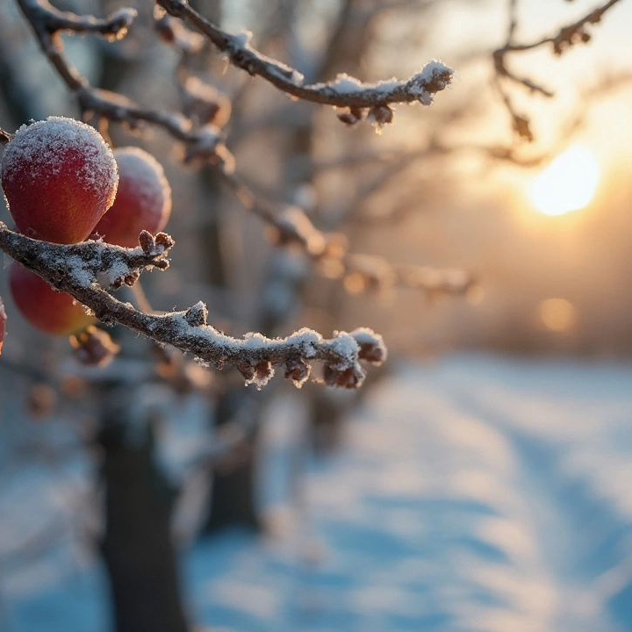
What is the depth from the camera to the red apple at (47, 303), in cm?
42.5
